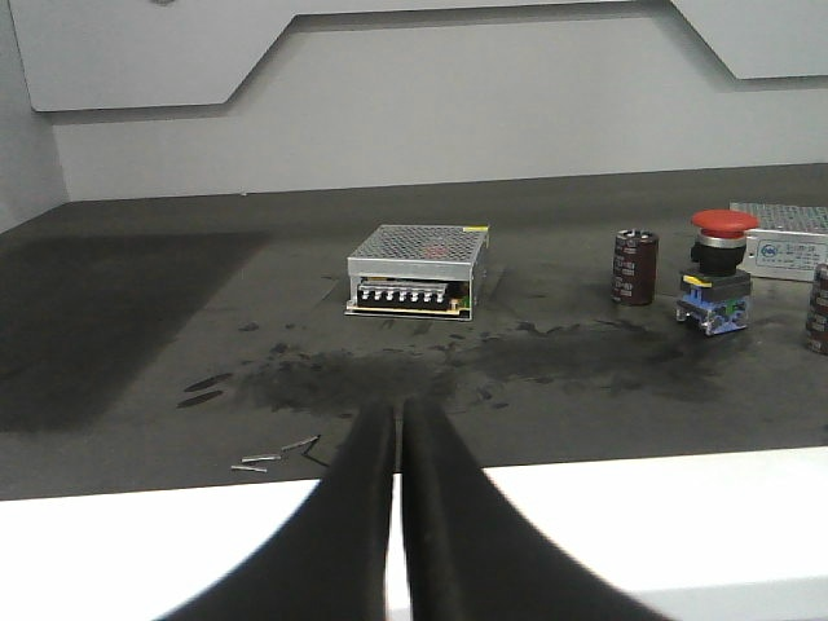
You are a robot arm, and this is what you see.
**Question:** On which side, left or right, of the fingers is the red button?
**Answer:** right

**Question:** how far is the red button in front of gripper along the direction its pointing
Answer in millimetres.
**Answer:** 285 mm

